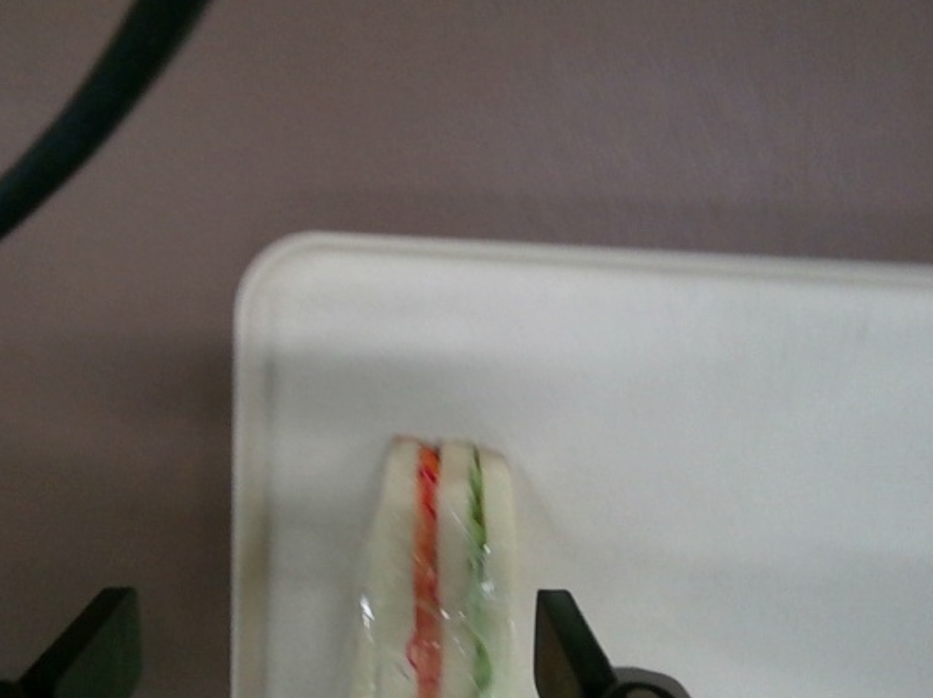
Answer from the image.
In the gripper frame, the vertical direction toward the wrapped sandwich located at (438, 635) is down.
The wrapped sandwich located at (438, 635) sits 89 millimeters from the gripper's fingertips.
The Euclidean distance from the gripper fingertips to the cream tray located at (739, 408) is 174 millimeters.
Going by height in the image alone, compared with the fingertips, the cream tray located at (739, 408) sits higher.
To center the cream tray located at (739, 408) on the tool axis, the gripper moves 143 millimeters right and 27 millimeters up.
